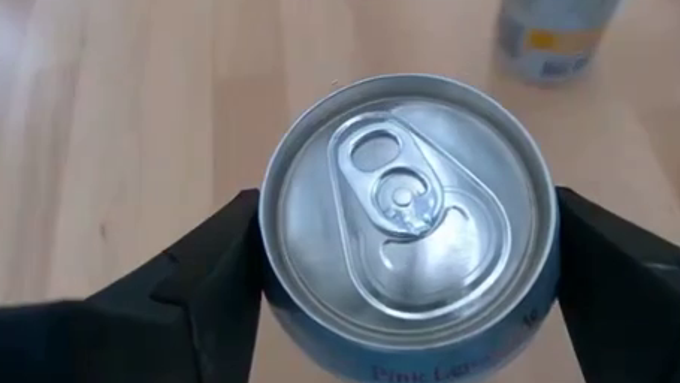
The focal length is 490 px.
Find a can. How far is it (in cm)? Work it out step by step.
Pixel: (410, 204)
Endpoints: (262, 234), (556, 234)
Apparent size = 556 − 262 = 294 px
Actual size ≈ 5.5 cm
Distance from the camera = focal length × actual size / apparent size = 490 × 5.5 / 294 = 9.2 cm
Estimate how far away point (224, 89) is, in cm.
30.2
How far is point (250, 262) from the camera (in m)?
0.091
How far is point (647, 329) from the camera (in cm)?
7.4
